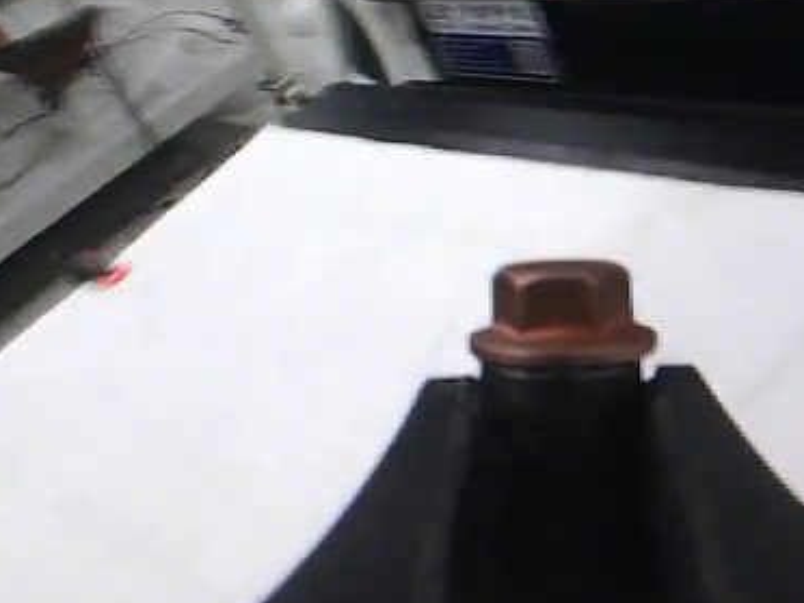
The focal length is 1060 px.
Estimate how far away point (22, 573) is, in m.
0.453
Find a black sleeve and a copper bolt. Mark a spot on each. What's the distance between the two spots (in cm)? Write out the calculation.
Black sleeve: pixel (558, 524), depth ~ 10.5 cm
Copper bolt: pixel (563, 305), depth ~ 10.7 cm
Gap in the image plane ~ 2.1 cm
Depth gap = 10.7 - 10.5 = 0.2 cm
Distance = sqrt(gap in the image plane**2 + depth gap**2) = sqrt(2.1**2 + 0.2**2) = 2.1 cm
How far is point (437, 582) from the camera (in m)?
0.090
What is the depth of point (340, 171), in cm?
62.6
